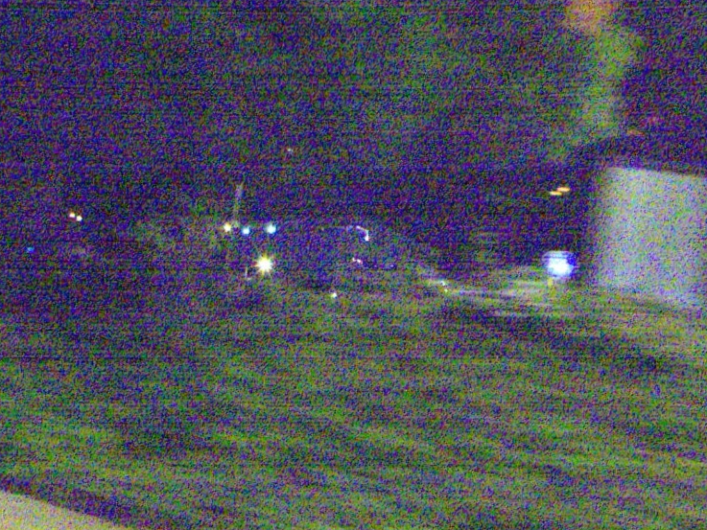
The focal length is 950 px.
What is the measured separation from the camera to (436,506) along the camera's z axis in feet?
25.4

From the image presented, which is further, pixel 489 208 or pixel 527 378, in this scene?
pixel 489 208

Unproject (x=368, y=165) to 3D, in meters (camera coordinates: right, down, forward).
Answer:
(0.18, -1.19, 12.18)

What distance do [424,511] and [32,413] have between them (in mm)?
4874

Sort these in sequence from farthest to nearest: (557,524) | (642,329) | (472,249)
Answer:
(472,249), (642,329), (557,524)

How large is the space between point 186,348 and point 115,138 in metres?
2.80

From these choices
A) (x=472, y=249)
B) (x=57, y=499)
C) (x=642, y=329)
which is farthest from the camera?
(x=472, y=249)

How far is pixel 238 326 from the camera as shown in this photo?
1257 centimetres

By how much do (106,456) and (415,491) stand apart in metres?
3.34

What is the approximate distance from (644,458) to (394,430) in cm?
241

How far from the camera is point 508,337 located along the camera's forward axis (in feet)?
37.2

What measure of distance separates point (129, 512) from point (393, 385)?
10.3ft

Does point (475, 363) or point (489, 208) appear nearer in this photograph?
point (475, 363)

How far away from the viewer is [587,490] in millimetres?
8009

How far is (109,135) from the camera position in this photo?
39.1 ft

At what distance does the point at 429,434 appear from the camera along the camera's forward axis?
9.06 metres

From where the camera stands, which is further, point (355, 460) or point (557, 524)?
point (355, 460)

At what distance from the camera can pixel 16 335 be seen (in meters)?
12.7

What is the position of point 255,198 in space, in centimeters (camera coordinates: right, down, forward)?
(-211, -135, 2051)

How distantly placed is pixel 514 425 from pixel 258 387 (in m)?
2.93

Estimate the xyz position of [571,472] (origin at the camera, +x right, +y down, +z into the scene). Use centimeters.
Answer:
(186, 171, 808)

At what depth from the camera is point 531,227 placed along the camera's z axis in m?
21.9

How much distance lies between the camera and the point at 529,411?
9.26 m
